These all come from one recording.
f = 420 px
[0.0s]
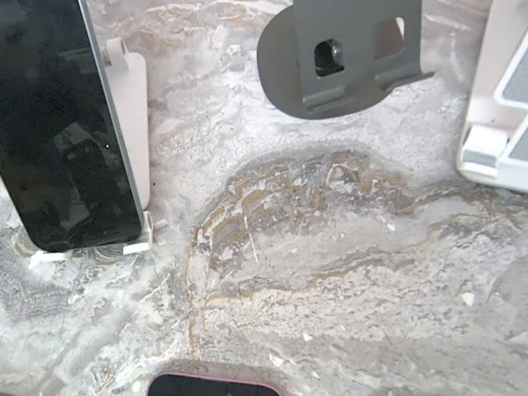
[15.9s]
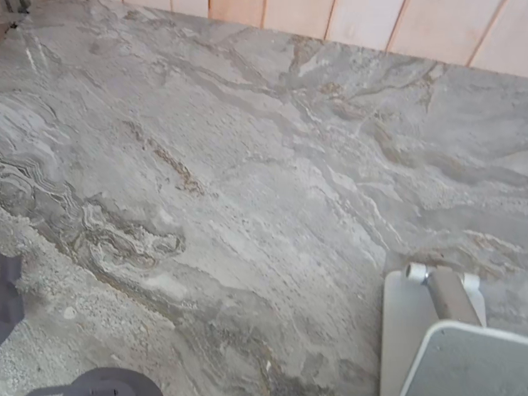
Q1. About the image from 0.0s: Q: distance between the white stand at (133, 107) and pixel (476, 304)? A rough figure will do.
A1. about 216mm

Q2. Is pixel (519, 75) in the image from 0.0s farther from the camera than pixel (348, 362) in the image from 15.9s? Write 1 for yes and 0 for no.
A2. 0

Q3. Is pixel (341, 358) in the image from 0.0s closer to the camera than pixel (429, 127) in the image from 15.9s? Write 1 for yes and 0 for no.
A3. 1

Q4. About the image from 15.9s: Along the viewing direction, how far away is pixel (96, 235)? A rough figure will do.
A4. about 349mm

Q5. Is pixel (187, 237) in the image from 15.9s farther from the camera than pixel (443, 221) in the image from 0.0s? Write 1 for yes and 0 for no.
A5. 1

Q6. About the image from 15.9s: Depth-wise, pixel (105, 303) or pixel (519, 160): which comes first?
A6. pixel (105, 303)

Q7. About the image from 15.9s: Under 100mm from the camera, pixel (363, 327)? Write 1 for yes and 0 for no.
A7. 0

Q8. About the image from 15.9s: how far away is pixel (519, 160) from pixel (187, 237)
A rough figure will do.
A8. about 297mm

